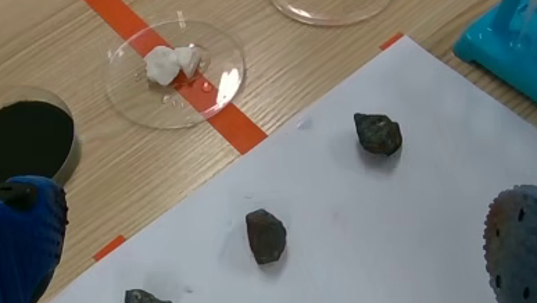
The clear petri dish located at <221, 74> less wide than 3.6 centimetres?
nope

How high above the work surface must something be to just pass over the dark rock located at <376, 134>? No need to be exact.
2 centimetres

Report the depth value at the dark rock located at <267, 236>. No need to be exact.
27 centimetres

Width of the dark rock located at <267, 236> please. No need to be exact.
2 centimetres

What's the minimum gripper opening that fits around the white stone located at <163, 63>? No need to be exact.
2 centimetres

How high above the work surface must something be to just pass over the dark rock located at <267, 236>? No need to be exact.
2 centimetres

